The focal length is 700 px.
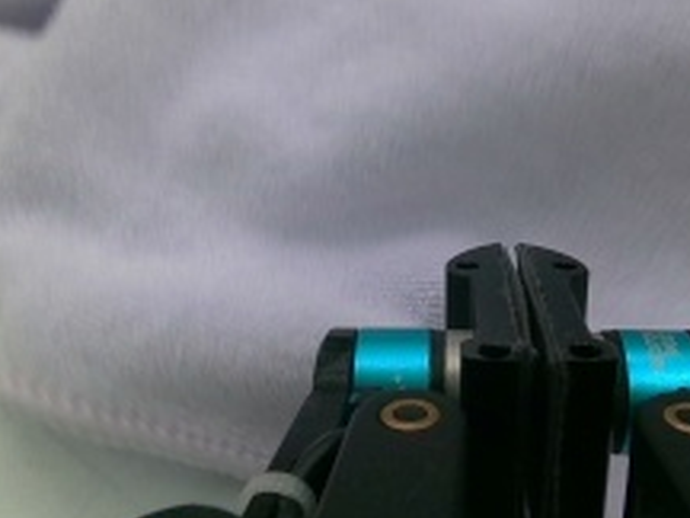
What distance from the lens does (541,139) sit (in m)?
0.120

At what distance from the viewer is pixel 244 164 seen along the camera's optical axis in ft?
0.400

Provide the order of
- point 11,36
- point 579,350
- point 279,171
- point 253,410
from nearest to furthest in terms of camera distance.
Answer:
point 579,350
point 253,410
point 279,171
point 11,36

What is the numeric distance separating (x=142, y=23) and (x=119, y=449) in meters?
0.077

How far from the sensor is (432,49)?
0.133m

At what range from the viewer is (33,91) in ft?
0.406

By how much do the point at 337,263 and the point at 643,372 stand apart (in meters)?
0.051

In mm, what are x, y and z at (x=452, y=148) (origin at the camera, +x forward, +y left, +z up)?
(120, -19, 19)

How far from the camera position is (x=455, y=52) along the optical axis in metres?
0.130

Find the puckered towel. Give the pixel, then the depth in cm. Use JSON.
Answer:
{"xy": [567, 81], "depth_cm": 12.1}

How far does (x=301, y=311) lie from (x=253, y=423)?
0.017 meters

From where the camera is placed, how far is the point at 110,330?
0.098m

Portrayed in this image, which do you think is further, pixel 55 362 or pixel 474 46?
pixel 474 46

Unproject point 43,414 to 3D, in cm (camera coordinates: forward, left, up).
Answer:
(10.7, 4.3, -2.3)

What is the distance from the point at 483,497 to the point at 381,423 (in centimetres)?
1.9

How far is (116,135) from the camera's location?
124 mm

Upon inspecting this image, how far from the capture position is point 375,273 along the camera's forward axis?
0.110m

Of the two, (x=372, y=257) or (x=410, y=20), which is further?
(x=410, y=20)
